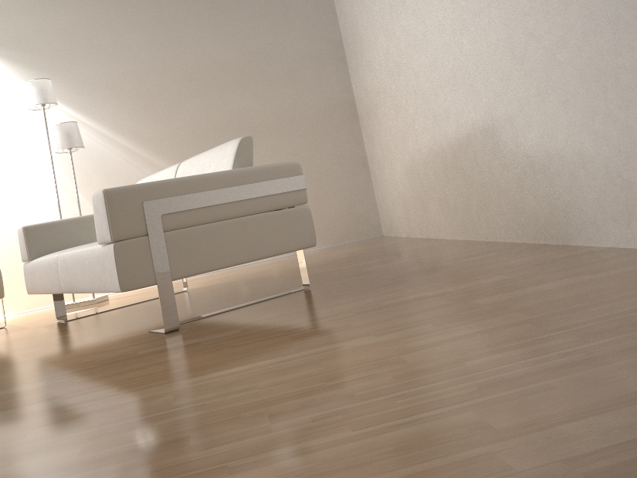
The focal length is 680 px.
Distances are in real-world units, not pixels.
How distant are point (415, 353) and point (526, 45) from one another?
1.70m

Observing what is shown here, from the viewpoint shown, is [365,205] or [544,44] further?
[365,205]

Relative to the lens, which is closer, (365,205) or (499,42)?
(499,42)

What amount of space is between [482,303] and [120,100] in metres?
4.30

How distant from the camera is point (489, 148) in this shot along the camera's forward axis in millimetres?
3315

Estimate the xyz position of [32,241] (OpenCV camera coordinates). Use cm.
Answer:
(-162, 1, 387)

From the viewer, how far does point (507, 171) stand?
317cm

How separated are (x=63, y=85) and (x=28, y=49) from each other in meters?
0.42

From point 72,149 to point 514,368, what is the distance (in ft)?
14.3

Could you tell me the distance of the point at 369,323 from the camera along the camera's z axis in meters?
1.99

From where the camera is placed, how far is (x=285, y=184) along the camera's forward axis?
116 inches

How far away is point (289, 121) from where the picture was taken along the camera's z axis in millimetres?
5678

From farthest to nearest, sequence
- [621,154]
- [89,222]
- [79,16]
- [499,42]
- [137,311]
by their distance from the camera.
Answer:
1. [79,16]
2. [89,222]
3. [137,311]
4. [499,42]
5. [621,154]

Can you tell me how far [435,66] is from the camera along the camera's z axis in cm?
374

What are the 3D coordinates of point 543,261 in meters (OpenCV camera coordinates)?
(0.81, 0.08, 2.49)

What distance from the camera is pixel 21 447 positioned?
1.44 metres

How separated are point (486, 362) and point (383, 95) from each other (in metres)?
3.78

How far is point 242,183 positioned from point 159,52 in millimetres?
3140

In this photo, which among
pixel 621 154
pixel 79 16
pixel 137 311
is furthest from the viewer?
pixel 79 16

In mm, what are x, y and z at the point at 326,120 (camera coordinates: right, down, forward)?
(74, -1010, 5727)

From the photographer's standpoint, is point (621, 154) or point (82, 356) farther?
point (82, 356)

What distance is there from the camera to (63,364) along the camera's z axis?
7.90 ft

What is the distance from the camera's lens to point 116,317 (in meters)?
3.59
